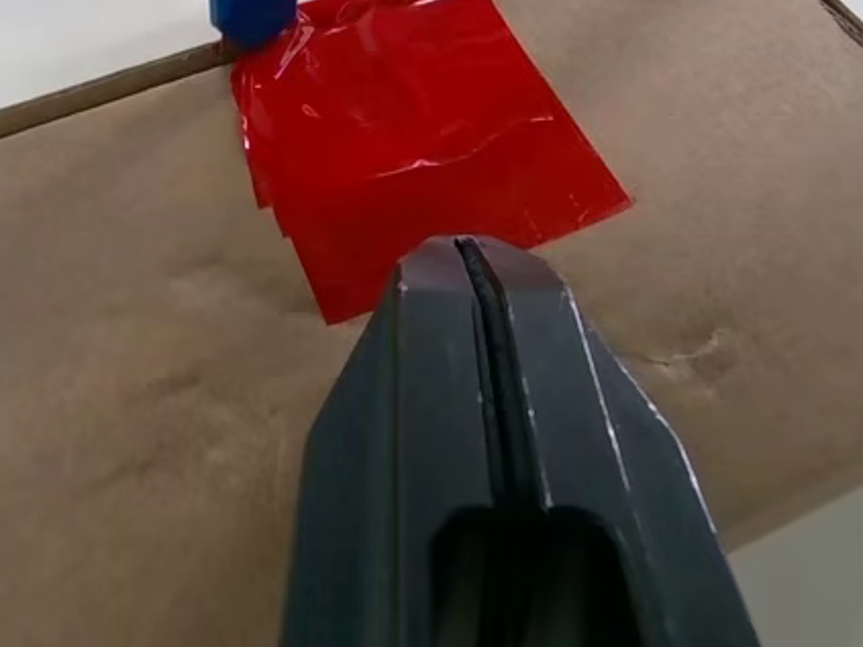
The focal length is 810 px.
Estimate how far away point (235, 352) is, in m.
0.103
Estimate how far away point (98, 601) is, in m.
0.086
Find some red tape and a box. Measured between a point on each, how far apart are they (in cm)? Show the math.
Red tape: pixel (400, 123), depth ≈ 12.2 cm
Box: pixel (827, 276), depth ≈ 10.7 cm
Gap across the image ≈ 6.1 cm
Depth gap = 12.2 - 10.7 = 1.5 cm
Distance = √(gap across the image² + depth gap²) = √(6.1² + 1.5²) = 6.3 cm
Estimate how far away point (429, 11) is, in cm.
13.8
